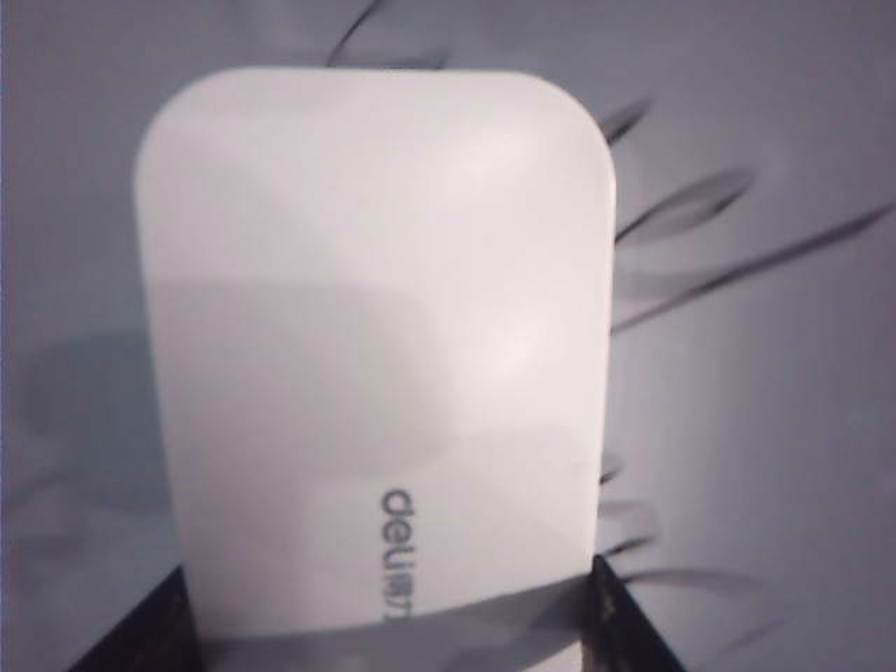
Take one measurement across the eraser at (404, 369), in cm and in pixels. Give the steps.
Real size ≈ 6.2 cm
Edge pixels: (155, 376), (607, 364)
Size in the image = sqrt((607 - 155)^2 + (376 - 364)^2) = 452 px
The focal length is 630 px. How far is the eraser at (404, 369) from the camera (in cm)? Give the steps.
Distance = focal length * real size / size in the image = 630 * 6.2 / 452 = 8.6 cm
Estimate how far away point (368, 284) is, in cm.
8.5
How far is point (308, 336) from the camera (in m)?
0.085
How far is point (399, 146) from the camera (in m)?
0.082
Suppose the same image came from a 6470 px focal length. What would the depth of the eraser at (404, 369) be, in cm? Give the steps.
Distance = focal length * real size / size in the image = 6470 * 6.2 / 452 = 88.7 cm
